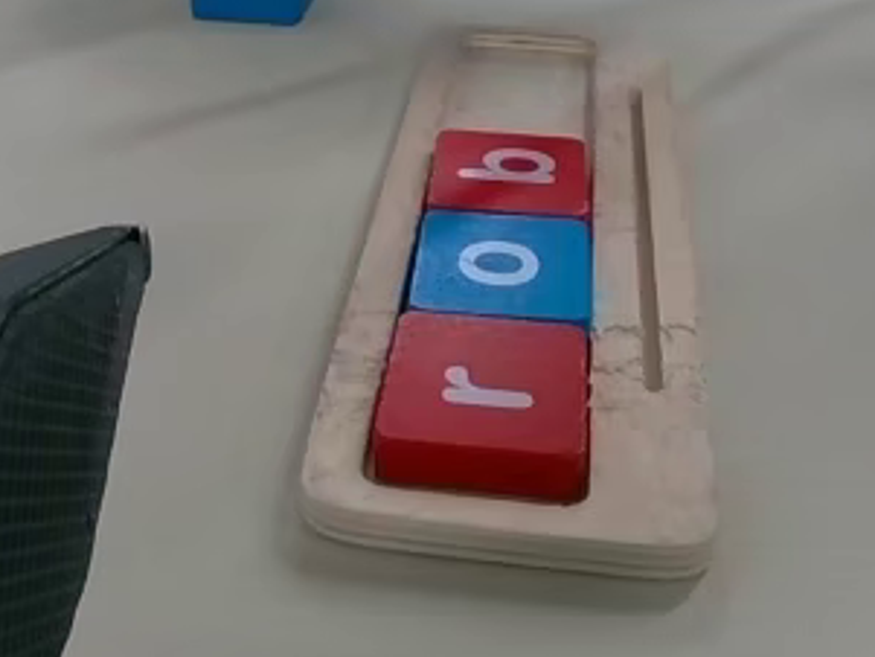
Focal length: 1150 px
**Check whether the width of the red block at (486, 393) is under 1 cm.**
No.

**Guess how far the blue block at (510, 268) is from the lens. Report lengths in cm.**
Approximately 19.1 cm.

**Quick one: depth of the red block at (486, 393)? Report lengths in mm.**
Approximately 165 mm.

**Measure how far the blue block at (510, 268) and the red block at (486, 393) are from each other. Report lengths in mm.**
Approximately 31 mm.

